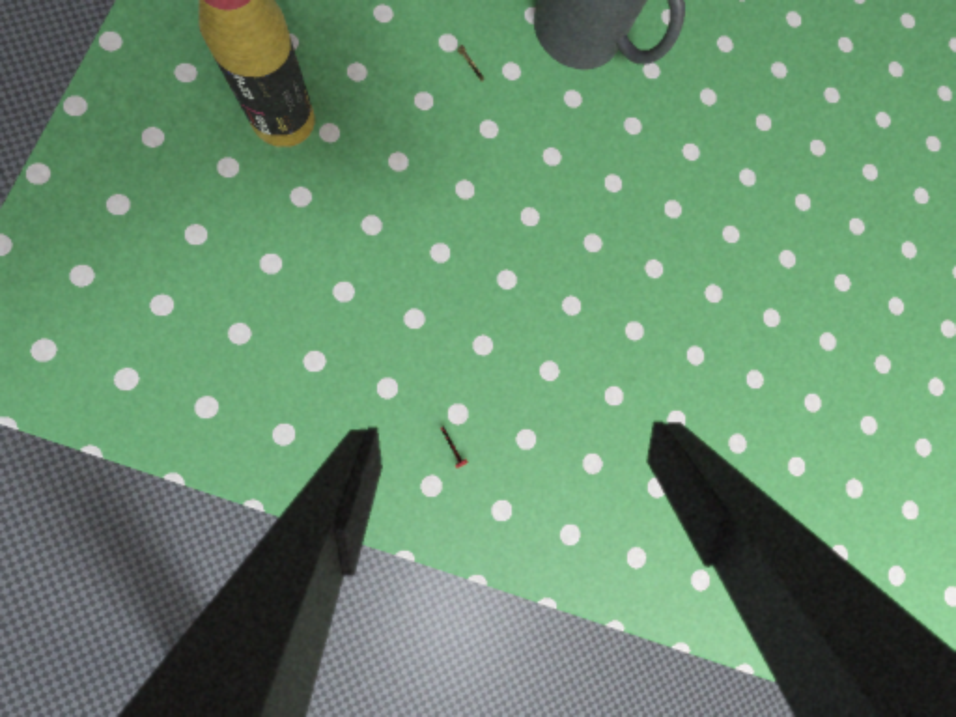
1. How far should I advance the hand so its fingertips are level with the bottle?
[A] 343 millimetres
[B] 520 millimetres
[C] 226 millimetres
[D] 788 millimetres
C
2. how much further does the gripper need to advance to be level with the bolt at pixel 454,450
[A] 101 millimetres
[B] 189 millimetres
B
3. What forward distance along the gripper's pointing direction separates the fingertips from the point at 333,211?
[A] 444 millimetres
[B] 275 millimetres
B
4. How far does the hand have to reach forward to get level with the bolt at pixel 462,53?
[A] 351 millimetres
[B] 521 millimetres
A
5. To center the bolt at pixel 454,450 on the gripper's axis, what sideways and vertical motion is required?
[A] left: 22 millimetres; up: 137 millimetres
[B] right: 22 millimetres; up: 137 millimetres
[C] right: 22 millimetres; down: 137 millimetres
[D] left: 22 millimetres; down: 137 millimetres
D
